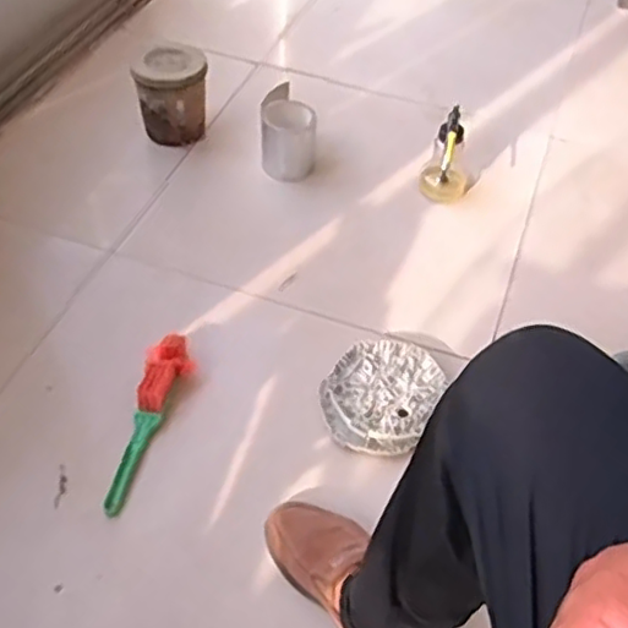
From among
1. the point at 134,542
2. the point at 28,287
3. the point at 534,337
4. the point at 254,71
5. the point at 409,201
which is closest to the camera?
the point at 534,337

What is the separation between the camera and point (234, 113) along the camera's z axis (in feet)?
4.480

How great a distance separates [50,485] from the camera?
0.892 meters

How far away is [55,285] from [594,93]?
1167 mm

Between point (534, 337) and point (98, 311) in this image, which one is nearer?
point (534, 337)

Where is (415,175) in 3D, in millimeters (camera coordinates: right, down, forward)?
(175, -237, 1297)

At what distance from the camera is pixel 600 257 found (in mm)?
1255

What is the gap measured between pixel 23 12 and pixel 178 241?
22.29 inches

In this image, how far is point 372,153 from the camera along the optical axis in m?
1.324

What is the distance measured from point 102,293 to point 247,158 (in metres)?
0.373

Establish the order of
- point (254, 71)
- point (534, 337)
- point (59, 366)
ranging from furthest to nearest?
point (254, 71), point (59, 366), point (534, 337)

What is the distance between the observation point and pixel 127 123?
4.327 feet

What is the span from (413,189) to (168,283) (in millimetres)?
462

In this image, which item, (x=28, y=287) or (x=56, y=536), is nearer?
(x=56, y=536)

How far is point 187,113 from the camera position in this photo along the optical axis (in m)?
1.280

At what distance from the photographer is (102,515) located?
867 mm

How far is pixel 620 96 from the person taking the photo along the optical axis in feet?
5.148

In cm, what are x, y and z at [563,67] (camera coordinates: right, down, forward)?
(53.9, -53.0, 162.8)

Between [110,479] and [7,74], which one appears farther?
[7,74]

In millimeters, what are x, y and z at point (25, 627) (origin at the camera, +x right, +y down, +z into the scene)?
(-304, 329, 784)

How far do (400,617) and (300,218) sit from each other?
728mm

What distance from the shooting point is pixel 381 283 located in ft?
3.748

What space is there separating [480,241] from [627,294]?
9.68 inches
